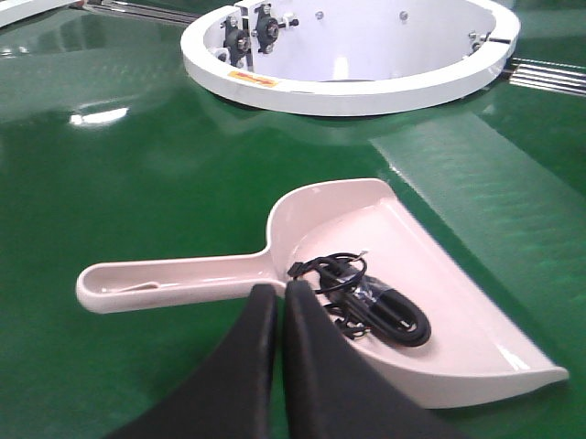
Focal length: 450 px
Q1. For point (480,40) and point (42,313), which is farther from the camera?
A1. point (480,40)

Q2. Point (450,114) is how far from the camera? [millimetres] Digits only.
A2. 605

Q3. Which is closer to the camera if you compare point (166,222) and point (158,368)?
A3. point (158,368)

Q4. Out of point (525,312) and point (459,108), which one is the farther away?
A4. point (459,108)

